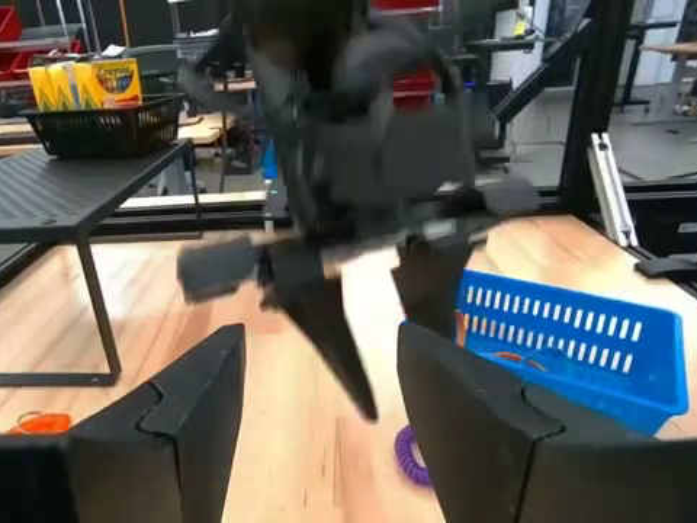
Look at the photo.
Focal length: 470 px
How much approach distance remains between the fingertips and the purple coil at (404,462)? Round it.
13 centimeters.

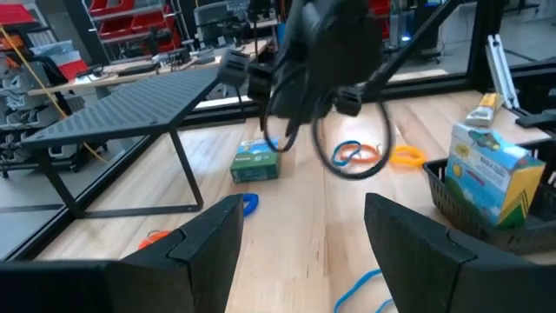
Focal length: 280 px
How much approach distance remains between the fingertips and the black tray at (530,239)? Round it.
11 centimeters.

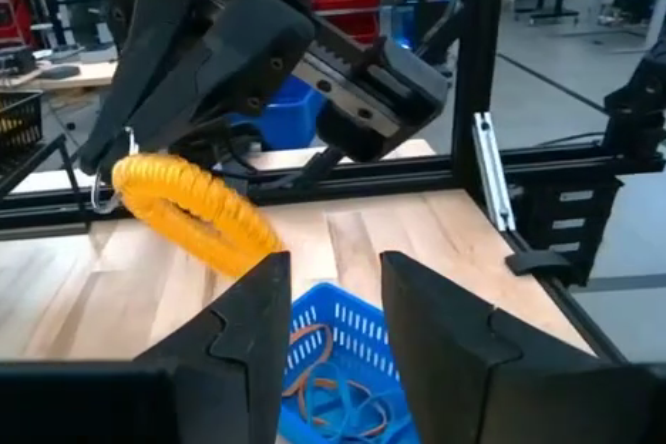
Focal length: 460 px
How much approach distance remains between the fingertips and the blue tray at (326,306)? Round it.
24 centimeters.

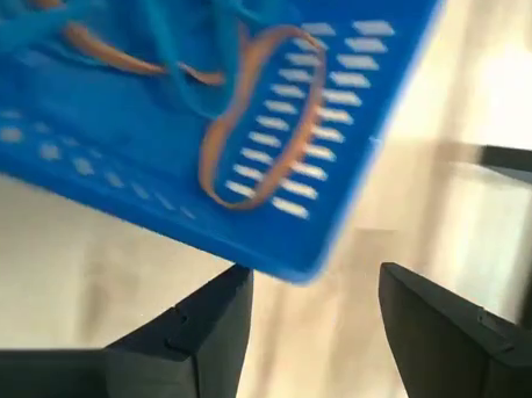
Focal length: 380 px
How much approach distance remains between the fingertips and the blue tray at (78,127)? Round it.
2 centimeters.

